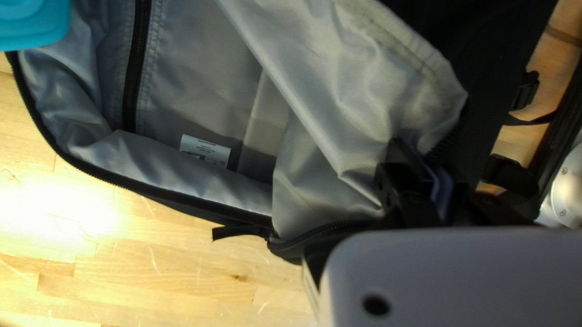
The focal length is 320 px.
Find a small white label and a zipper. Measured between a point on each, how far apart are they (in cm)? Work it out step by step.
Small white label: pixel (211, 152), depth ≈ 28.7 cm
Zipper: pixel (134, 71), depth ≈ 26.2 cm
Difference in the image plane ≈ 8.8 cm
Depth difference = 28.7 − 26.2 = 2.5 cm
Total distance = √(difference in the image plane² + depth difference²) = √(8.8² + 2.5²) = 9.1 cm
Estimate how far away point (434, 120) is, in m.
0.145
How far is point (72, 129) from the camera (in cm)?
24.1
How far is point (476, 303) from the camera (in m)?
0.063
